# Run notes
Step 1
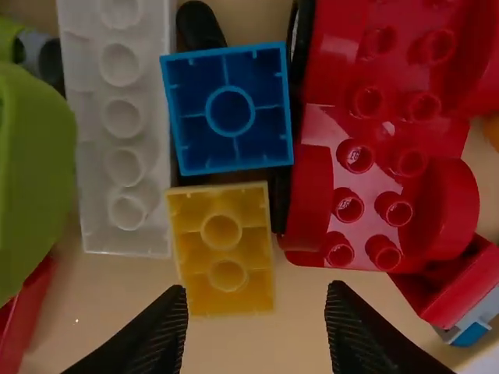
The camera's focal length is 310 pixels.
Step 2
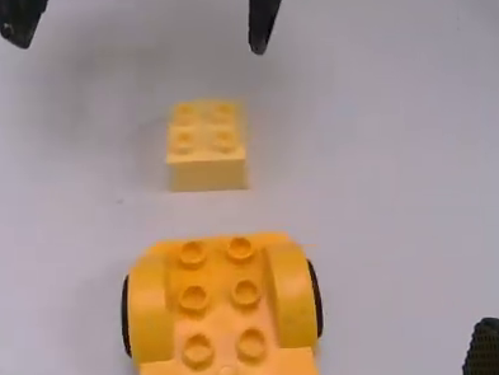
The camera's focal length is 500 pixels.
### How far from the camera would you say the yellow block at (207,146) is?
In this image, the depth of the yellow block at (207,146) is roughly 206 millimetres.

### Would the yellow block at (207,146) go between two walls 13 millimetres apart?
nope

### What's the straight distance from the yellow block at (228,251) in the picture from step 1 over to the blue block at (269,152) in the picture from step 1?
The distance of the yellow block at (228,251) in the picture from step 1 from the blue block at (269,152) in the picture from step 1 is about 35 millimetres.

